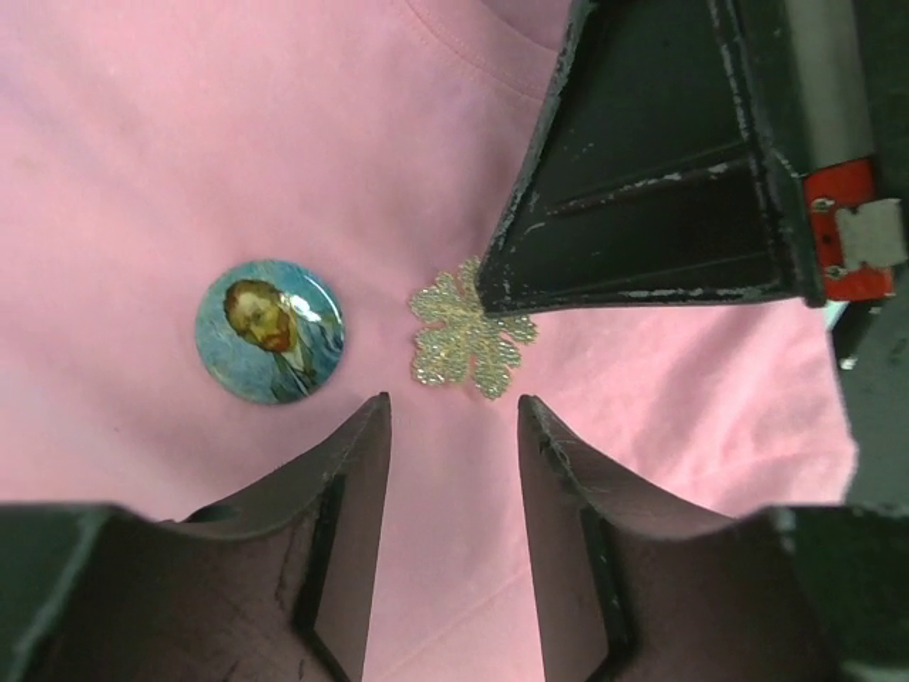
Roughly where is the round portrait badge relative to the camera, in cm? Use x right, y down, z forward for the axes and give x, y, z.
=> [-5.6, -0.7, 16.4]
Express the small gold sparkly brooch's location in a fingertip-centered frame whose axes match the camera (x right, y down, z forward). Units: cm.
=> [0.3, -1.8, 2.0]
